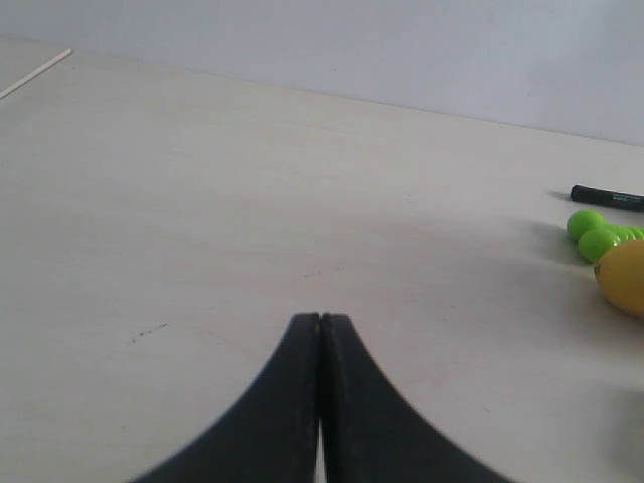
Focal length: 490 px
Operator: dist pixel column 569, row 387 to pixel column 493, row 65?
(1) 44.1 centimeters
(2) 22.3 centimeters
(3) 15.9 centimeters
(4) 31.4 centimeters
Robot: 1
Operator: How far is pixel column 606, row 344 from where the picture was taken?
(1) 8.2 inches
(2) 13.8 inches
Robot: 2
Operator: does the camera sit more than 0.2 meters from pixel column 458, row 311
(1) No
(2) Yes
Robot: 2
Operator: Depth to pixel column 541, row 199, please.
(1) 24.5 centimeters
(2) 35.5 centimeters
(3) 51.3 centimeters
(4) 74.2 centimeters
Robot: 3
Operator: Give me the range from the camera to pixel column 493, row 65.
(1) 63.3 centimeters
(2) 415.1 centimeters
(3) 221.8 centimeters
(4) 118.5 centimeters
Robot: 1
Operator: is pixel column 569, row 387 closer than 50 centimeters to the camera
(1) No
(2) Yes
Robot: 2
